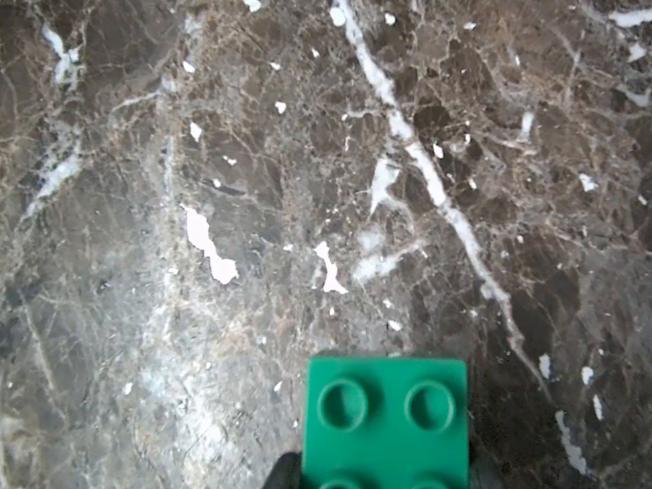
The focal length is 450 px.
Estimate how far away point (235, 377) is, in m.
0.151
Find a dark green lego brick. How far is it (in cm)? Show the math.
Location: (387, 423)
Opposite edges: (302, 480), (468, 480)
Apparent span = 468 - 302 = 166 px
Actual span ≈ 3.0 cm
Distance = focal length * actual span / apparent span = 450 * 3.0 / 166 = 8.1 cm
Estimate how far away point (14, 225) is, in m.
0.169
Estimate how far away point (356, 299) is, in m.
0.154
